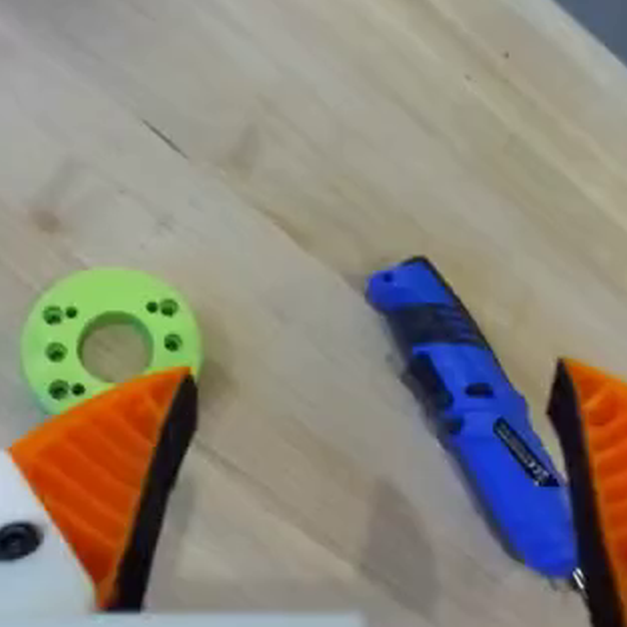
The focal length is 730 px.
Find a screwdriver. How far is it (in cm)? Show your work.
Pixel: (479, 417)
Endpoints: (394, 266), (570, 574)
Apparent span = √((570 − 394)² + (574 − 266)²) = 355 px
Physical span ≈ 20.3 cm
Depth = focal length × physical span / apparent span = 730 × 20.3 / 355 = 41.7 cm
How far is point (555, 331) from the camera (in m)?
0.499
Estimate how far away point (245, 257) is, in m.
0.436
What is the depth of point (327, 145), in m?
0.476
